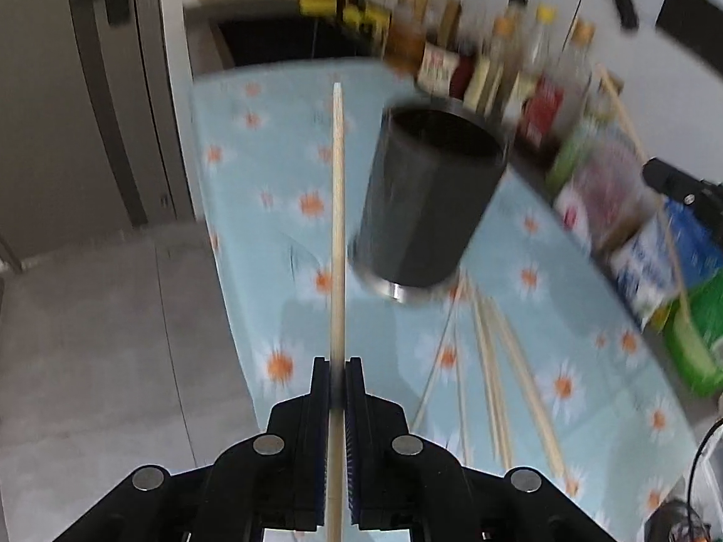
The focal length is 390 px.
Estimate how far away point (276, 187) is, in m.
0.45
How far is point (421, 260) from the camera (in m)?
0.33
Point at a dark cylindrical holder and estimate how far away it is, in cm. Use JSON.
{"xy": [440, 162], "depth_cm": 25.0}
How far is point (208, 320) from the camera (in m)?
1.31
